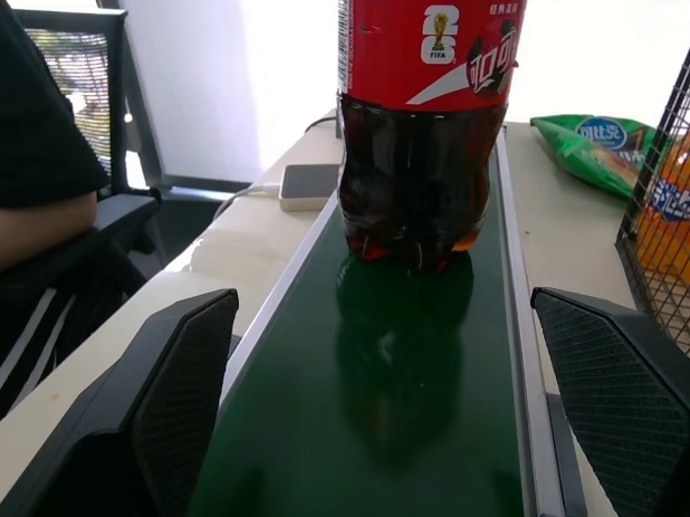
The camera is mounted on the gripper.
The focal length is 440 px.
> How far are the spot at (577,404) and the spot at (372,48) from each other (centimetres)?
Approximately 12.5 centimetres.
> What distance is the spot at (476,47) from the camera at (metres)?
0.142 metres or so.
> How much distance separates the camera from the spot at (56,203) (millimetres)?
Roughly 543 millimetres from the viewpoint.
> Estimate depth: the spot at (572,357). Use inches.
It's about 3.4 inches away.
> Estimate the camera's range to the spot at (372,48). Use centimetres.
That's 15.0 centimetres.
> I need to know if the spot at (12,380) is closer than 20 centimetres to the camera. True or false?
false
